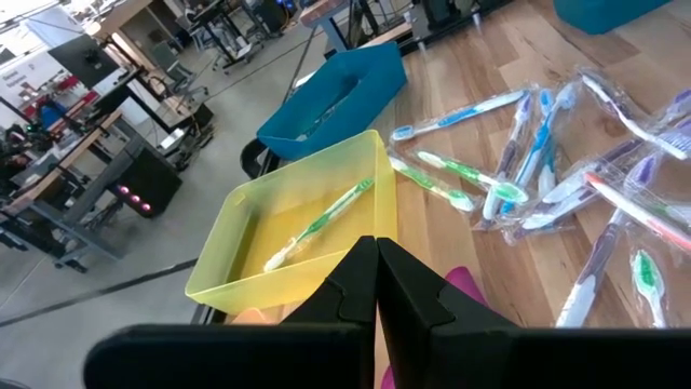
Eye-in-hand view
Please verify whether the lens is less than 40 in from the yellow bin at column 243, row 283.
yes
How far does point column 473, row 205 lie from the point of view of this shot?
365 mm
